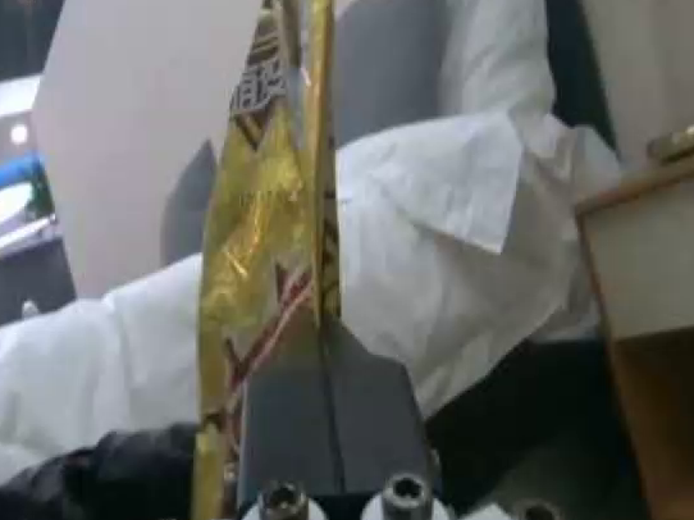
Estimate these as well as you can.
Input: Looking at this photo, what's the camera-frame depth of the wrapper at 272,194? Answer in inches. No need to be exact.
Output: 6 inches
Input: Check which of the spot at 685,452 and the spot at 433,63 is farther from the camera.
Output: the spot at 433,63
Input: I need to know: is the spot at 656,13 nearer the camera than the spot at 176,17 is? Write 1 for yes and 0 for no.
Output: 1
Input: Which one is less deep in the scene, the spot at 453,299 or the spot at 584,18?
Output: the spot at 453,299
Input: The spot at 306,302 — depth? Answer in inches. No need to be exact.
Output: 5 inches
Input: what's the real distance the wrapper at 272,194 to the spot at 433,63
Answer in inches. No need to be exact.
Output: 43 inches
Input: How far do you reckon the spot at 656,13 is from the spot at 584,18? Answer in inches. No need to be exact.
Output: 5 inches
